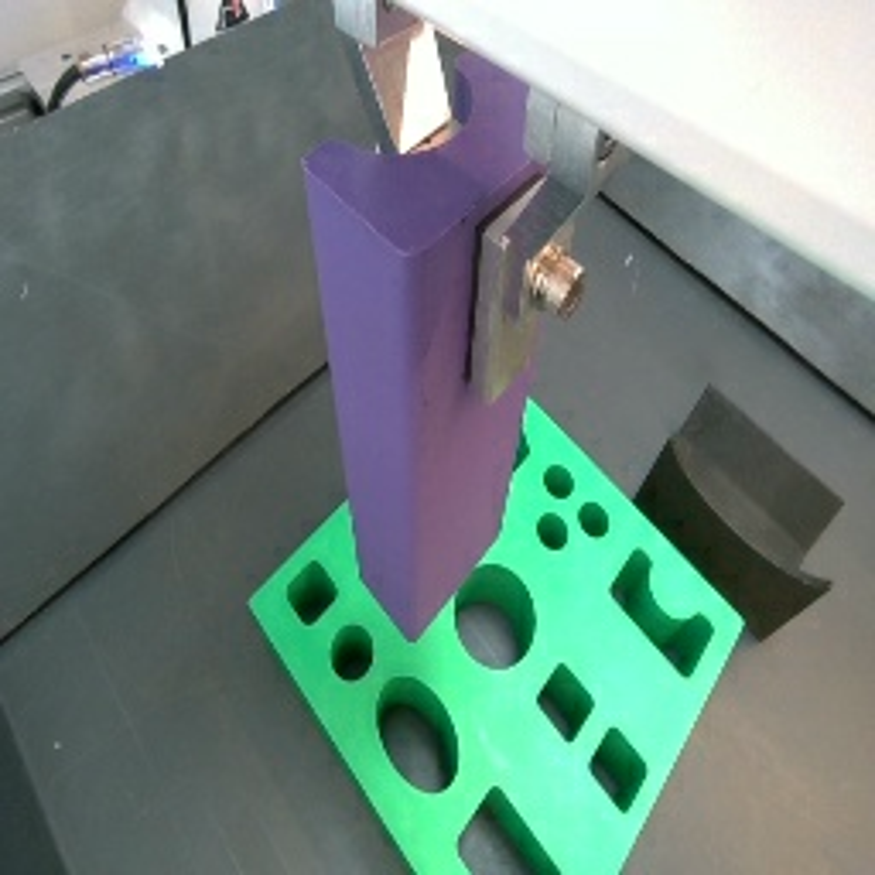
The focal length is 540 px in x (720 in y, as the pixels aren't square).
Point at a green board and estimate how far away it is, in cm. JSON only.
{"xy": [565, 750], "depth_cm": 30.7}
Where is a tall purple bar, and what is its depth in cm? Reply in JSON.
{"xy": [425, 463], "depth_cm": 15.8}
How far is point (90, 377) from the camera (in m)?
0.456
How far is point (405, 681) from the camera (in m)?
0.326
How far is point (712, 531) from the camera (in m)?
0.384
